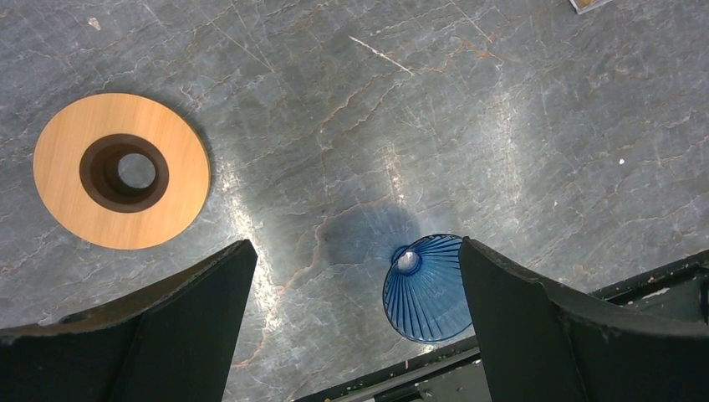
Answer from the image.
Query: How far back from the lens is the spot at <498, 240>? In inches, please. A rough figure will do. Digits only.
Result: 16
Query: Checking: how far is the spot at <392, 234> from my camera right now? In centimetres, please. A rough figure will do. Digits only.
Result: 36
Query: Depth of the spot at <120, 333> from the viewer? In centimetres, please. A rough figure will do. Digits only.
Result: 7
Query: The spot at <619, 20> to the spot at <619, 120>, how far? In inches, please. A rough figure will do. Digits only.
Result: 4
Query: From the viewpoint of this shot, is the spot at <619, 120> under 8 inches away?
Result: No
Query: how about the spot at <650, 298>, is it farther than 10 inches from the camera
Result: Yes
